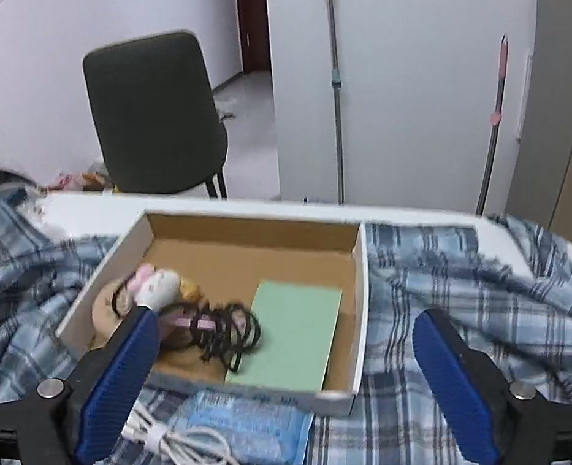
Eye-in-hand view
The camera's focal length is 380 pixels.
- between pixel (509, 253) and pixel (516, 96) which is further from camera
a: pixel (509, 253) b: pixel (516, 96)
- b
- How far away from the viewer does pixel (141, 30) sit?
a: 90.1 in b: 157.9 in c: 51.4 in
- a
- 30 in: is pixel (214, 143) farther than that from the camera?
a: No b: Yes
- b
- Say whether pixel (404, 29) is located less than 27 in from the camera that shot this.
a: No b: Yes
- a
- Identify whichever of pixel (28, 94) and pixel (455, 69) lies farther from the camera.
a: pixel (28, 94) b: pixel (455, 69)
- a
